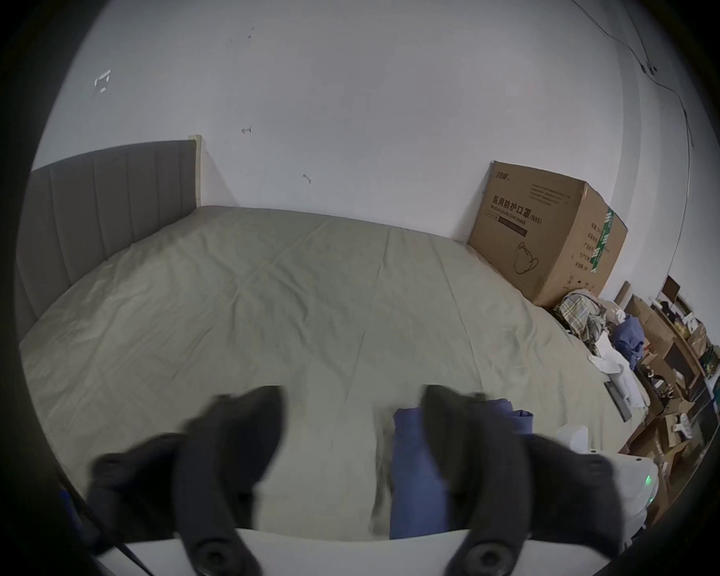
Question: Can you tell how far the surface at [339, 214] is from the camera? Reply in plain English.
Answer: Somewhere near 1.073 m.

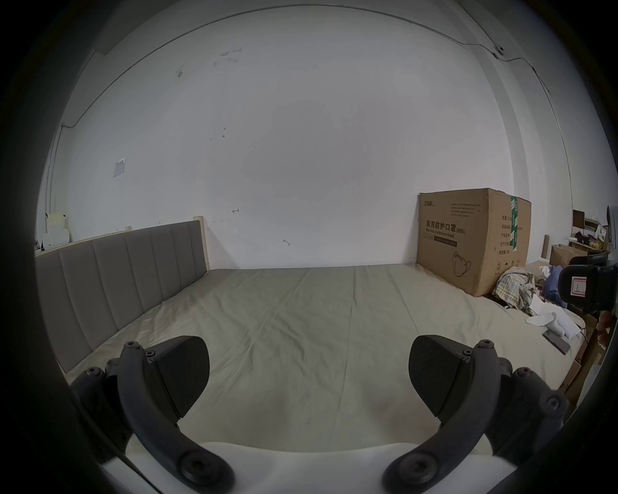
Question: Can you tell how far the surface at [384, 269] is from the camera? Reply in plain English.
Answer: Somewhere near 1.065 m.

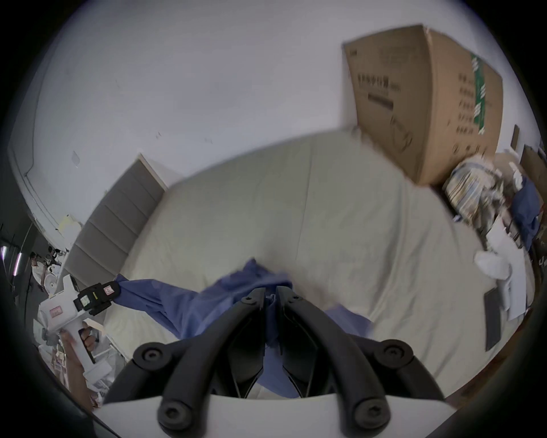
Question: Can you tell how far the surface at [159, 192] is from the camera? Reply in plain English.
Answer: Somewhere near 1.079 m.

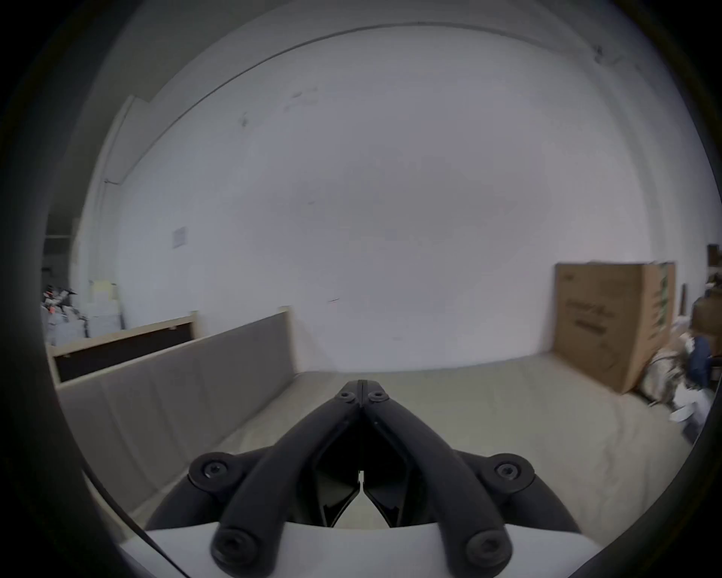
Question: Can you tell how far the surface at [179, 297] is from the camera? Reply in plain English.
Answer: Somewhere near 1.387 m.

